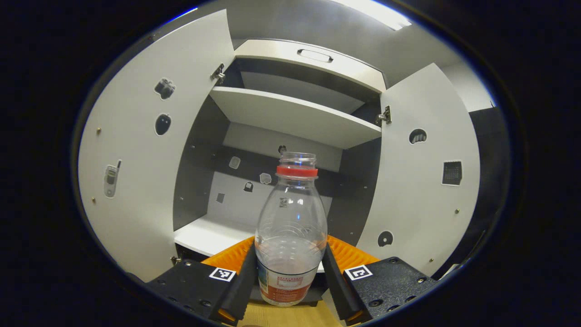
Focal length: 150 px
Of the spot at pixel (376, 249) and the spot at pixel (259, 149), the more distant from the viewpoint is the spot at pixel (259, 149).
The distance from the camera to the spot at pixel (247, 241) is 121 mm.
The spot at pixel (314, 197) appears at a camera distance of 104 mm.
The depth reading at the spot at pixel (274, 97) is 301 mm.
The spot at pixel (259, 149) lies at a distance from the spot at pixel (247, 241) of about 460 mm.
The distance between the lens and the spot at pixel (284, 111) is 361 mm.
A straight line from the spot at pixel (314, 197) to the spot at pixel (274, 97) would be 289 mm long.
